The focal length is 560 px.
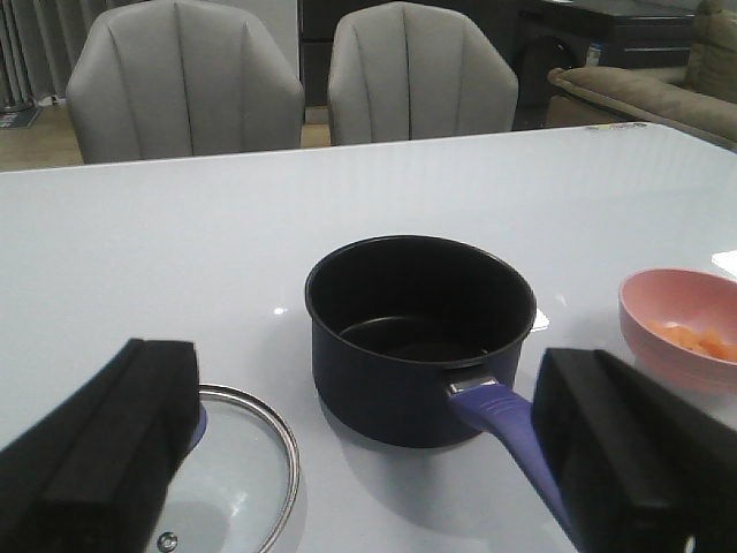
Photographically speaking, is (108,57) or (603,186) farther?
(108,57)

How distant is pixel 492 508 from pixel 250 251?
0.380m

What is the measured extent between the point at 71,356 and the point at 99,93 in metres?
0.827

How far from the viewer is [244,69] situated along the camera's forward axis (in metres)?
1.256

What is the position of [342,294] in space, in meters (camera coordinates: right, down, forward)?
(-0.023, 0.038, 0.489)

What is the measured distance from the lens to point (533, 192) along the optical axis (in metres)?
0.803

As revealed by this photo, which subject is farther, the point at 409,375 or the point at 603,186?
the point at 603,186

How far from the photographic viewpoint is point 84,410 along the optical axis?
82 mm

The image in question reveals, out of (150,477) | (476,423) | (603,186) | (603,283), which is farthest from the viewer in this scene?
(603,186)

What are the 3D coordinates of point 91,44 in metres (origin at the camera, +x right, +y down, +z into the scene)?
(-0.562, -0.418, 1.152)

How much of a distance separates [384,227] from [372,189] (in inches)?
4.61

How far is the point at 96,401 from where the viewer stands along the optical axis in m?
0.085

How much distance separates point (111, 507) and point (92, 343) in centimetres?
47.2

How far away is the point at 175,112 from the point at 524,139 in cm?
76.7

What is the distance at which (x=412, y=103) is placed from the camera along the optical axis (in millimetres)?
1402

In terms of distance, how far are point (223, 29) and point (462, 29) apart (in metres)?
0.556

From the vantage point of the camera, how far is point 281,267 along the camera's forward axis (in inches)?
23.87

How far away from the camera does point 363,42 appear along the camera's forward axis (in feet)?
4.309

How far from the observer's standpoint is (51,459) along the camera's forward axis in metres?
0.073

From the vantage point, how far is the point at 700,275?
508 mm

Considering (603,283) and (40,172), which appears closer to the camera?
(603,283)

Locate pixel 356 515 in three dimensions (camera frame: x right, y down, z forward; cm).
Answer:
(-0.8, 16.6, 35.7)

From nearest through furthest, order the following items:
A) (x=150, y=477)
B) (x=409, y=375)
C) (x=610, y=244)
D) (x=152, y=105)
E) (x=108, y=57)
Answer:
1. (x=150, y=477)
2. (x=409, y=375)
3. (x=610, y=244)
4. (x=108, y=57)
5. (x=152, y=105)
